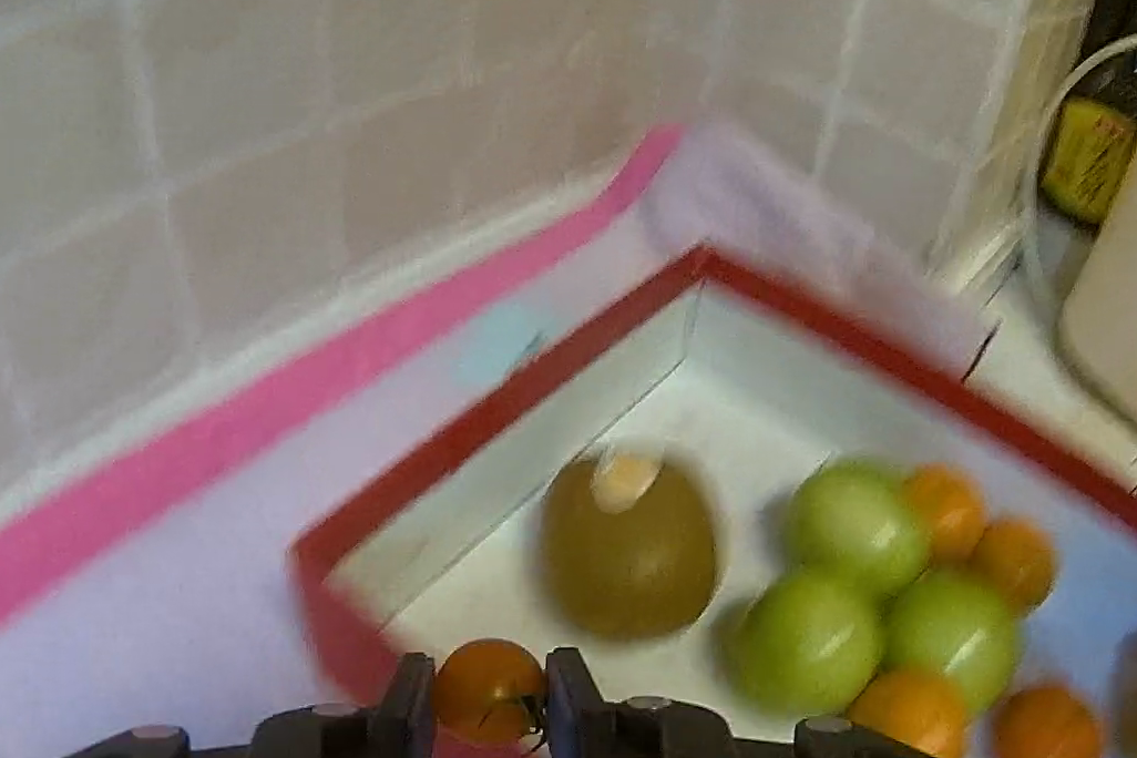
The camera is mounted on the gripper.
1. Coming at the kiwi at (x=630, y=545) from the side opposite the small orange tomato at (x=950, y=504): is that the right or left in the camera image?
left
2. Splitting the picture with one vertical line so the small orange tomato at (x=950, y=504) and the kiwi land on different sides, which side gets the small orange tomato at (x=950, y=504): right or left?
right
